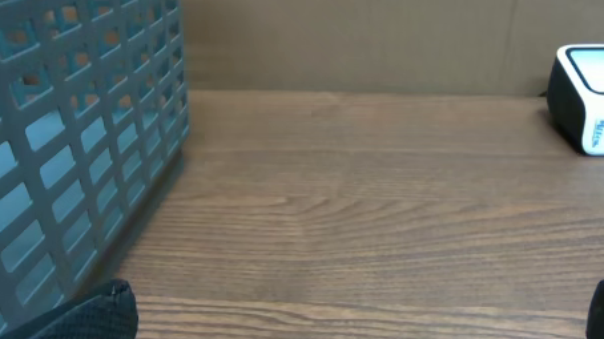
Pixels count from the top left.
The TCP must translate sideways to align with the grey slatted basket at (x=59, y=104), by 15.5 cm left.
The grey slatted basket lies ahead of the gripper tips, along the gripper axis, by 14.2 cm.
